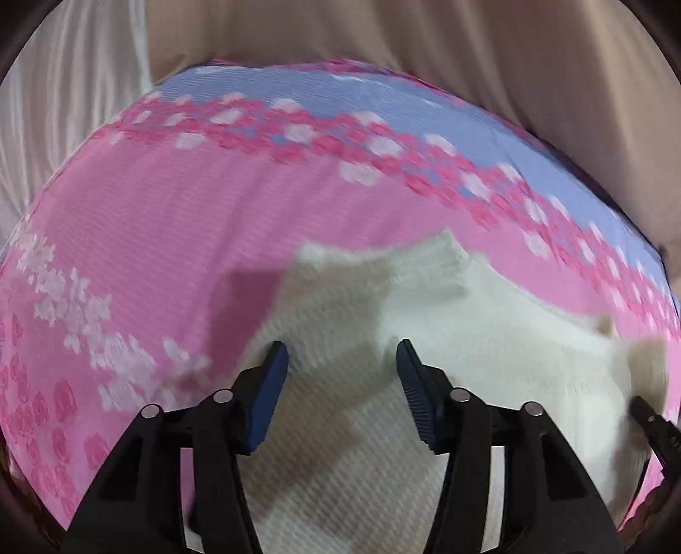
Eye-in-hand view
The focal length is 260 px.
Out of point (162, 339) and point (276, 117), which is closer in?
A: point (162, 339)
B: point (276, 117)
A
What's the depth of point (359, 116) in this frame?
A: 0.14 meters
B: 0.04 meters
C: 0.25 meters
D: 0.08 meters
C
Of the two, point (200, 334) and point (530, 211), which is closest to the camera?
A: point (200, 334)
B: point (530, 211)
A
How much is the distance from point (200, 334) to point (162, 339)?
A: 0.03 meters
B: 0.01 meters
A
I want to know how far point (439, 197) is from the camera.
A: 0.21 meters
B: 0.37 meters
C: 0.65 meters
A
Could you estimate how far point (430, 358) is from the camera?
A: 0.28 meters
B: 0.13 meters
B
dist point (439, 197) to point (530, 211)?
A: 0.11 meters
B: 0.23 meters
A
